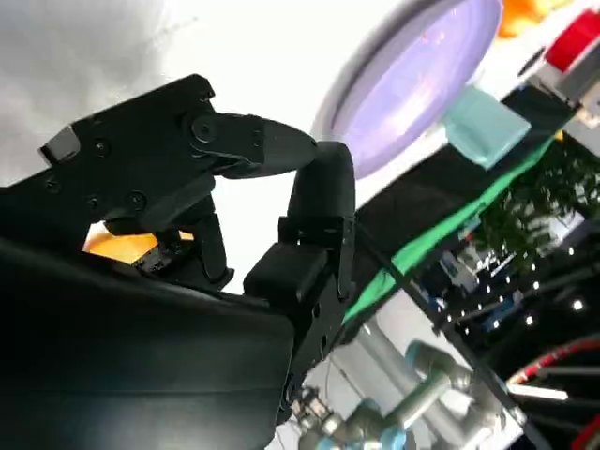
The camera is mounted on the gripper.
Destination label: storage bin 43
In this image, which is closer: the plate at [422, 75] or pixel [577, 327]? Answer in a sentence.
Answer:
From the camera's viewpoint, the closer of the plate at [422, 75] and pixel [577, 327] is the plate at [422, 75].
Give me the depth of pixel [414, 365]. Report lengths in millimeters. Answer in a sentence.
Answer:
The estimated depth of pixel [414, 365] from the camera is 1404 mm.
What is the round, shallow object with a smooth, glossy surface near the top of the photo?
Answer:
It appears to be a plate or a similar shallow dish.
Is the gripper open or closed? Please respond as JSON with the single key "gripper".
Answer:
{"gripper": "closed"}
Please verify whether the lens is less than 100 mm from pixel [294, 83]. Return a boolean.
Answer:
False
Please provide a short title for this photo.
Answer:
Robot Gripper Above a White Table
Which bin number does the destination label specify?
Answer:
The destination label specifies bin 43.
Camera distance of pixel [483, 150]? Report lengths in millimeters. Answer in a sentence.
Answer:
The distance between the lens and pixel [483, 150] is 477 mm.
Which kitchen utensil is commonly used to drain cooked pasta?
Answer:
A colander
